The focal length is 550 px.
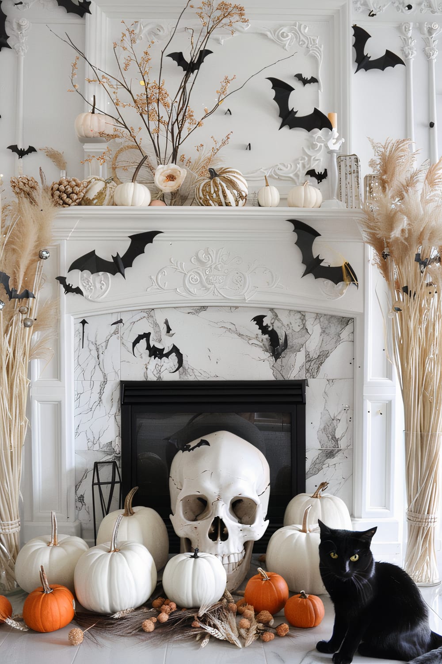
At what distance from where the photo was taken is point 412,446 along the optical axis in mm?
2387

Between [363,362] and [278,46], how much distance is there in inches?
64.9

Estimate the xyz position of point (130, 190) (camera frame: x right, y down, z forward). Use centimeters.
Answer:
(-42, -65, 253)

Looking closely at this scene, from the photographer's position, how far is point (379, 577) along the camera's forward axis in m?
1.86

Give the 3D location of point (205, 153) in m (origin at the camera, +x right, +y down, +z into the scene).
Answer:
(-0.08, -0.90, 2.76)

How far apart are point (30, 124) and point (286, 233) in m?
1.40

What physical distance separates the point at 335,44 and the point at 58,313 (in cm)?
194

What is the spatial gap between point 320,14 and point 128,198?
54.7 inches

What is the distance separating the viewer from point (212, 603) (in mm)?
2070

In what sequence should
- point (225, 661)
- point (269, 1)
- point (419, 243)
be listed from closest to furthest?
point (225, 661) < point (419, 243) < point (269, 1)

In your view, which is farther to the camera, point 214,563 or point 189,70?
point 189,70

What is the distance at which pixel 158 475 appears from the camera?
2.73 meters

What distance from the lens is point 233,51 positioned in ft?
9.11

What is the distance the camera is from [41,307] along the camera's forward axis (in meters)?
2.57

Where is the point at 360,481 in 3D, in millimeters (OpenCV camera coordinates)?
(682, 733, 2693)

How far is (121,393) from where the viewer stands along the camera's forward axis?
268 cm

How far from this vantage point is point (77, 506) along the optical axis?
2.70 meters

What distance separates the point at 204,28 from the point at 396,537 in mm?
2697

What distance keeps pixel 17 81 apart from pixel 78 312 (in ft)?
3.98

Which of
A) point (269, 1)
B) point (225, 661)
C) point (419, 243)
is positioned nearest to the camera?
point (225, 661)

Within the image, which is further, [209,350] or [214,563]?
[209,350]

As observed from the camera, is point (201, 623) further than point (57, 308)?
No

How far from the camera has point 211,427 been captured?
2.73 metres
